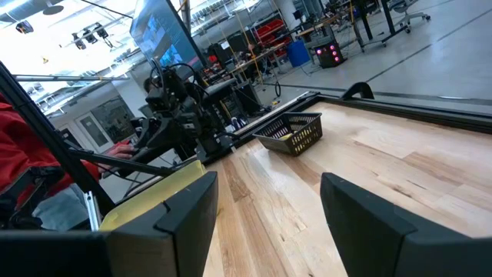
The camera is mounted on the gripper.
How far ahead of the fingertips is the black basket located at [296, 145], measured along the gripper's pointing direction? Report lengths in centimetres. Answer in a sentence.
For the fingertips to be even with the black basket, the arm must advance 39.3 centimetres.
How far left or right should I steer the arm to line up with the black basket? Report lengths in centimetres. Answer in a sentence.
For the fingers to line up with the black basket, the hand should shift 9.5 centimetres right.
